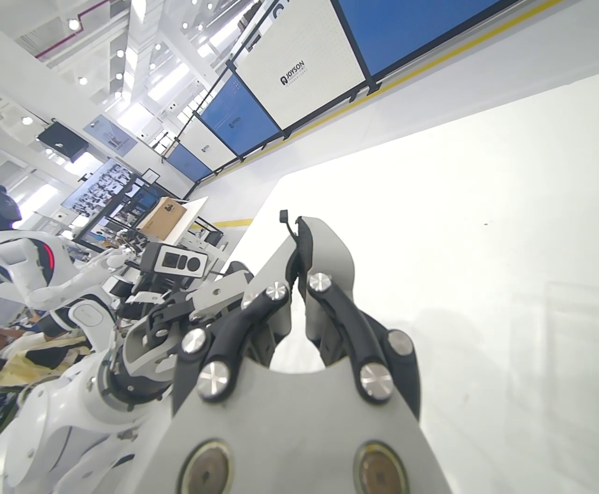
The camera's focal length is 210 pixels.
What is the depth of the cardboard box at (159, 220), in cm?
146.5
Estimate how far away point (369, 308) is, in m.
0.278
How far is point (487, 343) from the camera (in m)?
0.191
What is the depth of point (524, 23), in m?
1.392
